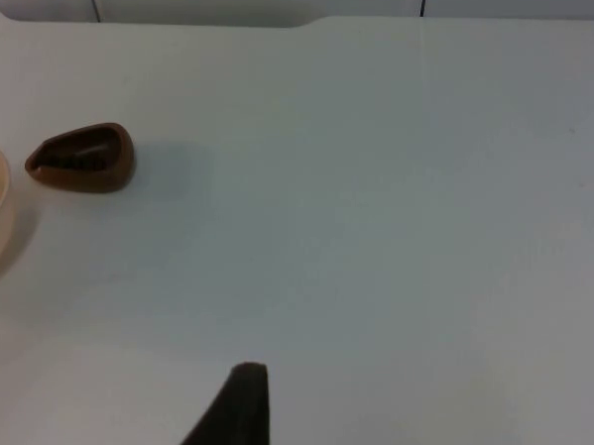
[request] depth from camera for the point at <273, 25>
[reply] 761 millimetres
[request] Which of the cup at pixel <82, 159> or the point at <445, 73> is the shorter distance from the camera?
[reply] the cup at pixel <82, 159>
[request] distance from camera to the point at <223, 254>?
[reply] 498 millimetres
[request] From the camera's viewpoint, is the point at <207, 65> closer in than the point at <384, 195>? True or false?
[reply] false
